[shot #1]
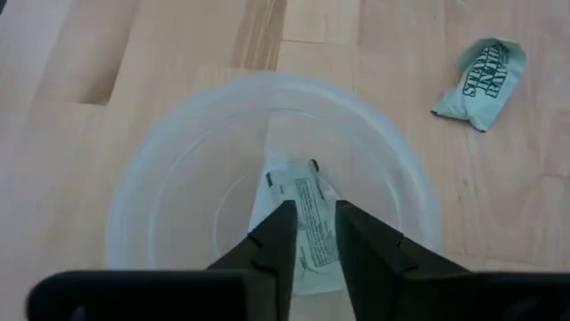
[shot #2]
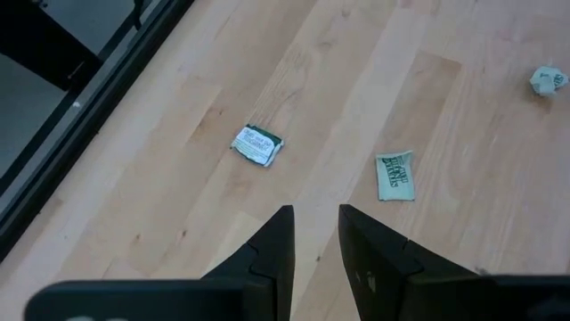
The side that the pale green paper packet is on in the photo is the right.
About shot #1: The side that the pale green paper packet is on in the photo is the right.
